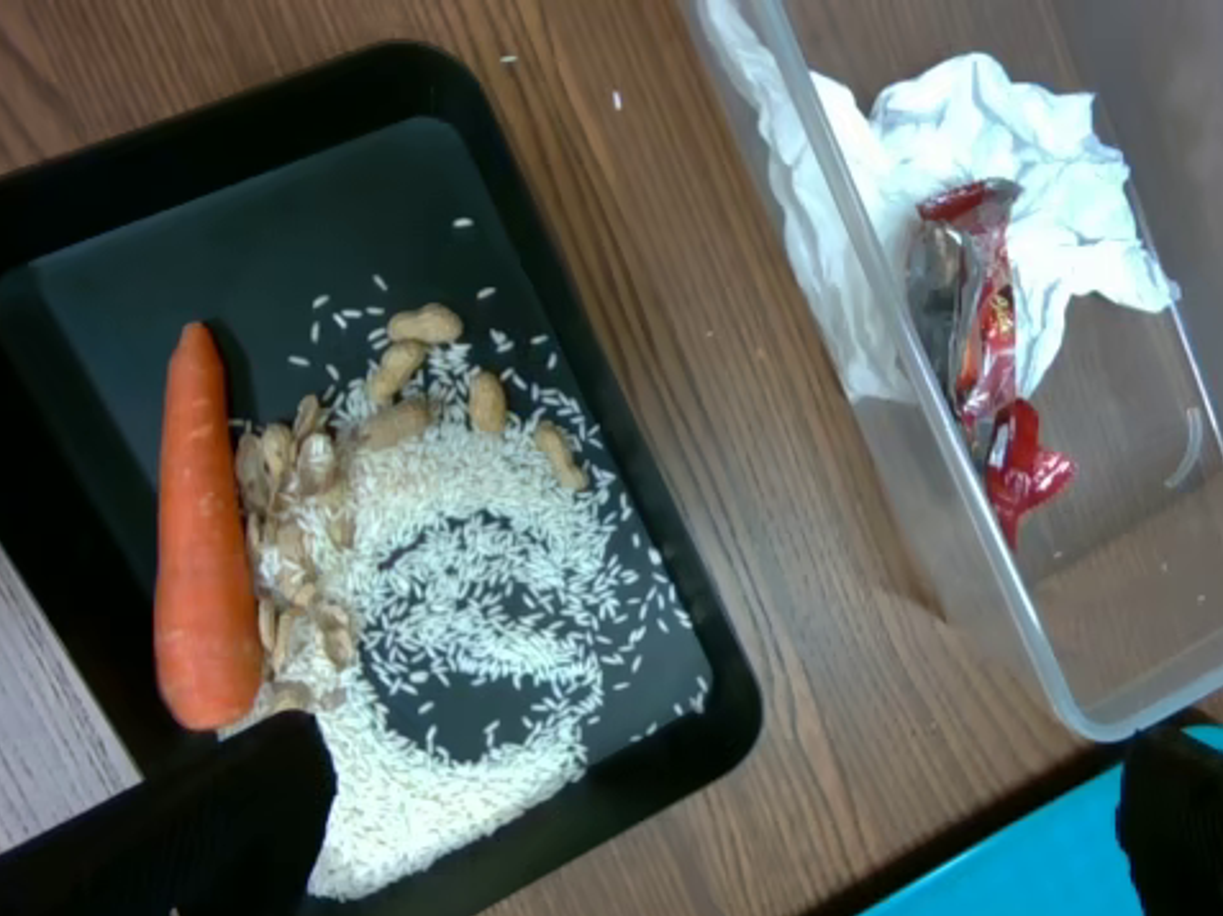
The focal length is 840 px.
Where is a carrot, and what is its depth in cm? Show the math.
Position in the image: (208, 653)
Edge pixels: (178, 346), (216, 726)
Size in the image = sqrt((216 - 178)**2 + (726 - 346)**2) = 382 px
Real size ~ 12.7 cm
Depth = focal length * real size / size in the image = 840 * 12.7 / 382 = 27.9 cm
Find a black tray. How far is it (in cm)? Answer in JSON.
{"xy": [49, 463], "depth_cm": 27.4}
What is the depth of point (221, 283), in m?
0.29
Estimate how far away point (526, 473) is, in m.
0.31
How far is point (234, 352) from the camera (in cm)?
28.8
